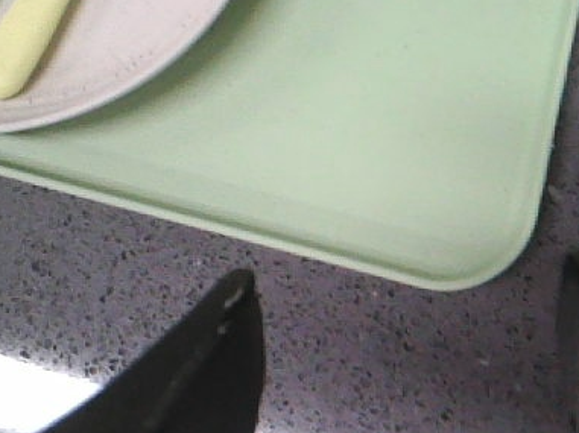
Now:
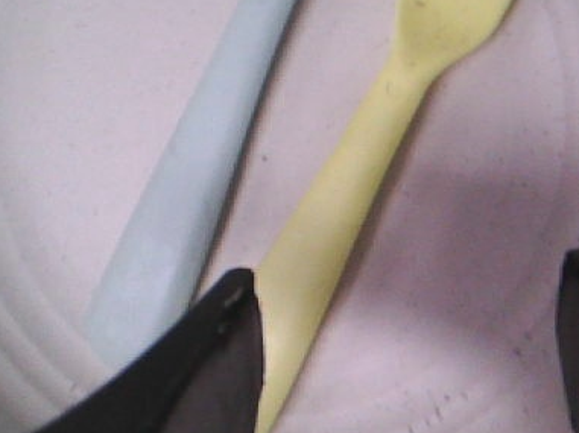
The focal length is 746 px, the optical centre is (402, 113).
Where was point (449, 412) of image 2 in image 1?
[141, 62]
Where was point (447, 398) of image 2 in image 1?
[141, 56]
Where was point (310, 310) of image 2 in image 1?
[55, 9]
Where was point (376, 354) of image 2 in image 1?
[99, 41]
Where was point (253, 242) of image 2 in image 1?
out of view
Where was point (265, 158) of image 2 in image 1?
out of view
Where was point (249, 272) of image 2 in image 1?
on the gripper
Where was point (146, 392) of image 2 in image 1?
on the gripper
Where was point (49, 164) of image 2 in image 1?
out of view
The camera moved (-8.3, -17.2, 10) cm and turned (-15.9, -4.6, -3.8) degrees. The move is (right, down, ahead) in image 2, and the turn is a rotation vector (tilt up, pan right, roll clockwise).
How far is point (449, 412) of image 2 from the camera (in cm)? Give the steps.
In image 1: (141, 62)
Lens distortion: small
With the camera's turn undone = (141, 62) rotated by (15.9, 4.6, 3.8) degrees = (204, -168)
Shift in y = -168 - 412 = -580 px
Pixels from centre = -168 - 113 = -281 px
Depth = (focal length × move down - pixels from centre × move ahead) / shift = (746 × (-17.2) - (-281) × 10) / (-580) = (-12831.2 - (-2810)) / (-580) = -10021.2 / (-580) = 17.3 cm
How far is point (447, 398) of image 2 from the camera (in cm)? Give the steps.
In image 1: (141, 56)
Lens distortion: small
With the camera's turn undone = (141, 56) rotated by (15.9, 4.6, 3.8) degrees = (204, -175)
Shift in y = -175 - 398 = -573 px
Pixels from centre = -175 - 113 = -288 px
Depth = (focal length × move down - pixels from centre × move ahead) / shift = (746 × (-17.2) - (-288) × 10) / (-573) = (-12831.2 - (-2880)) / (-573) = -9951.2 / (-573) = 17.4 cm
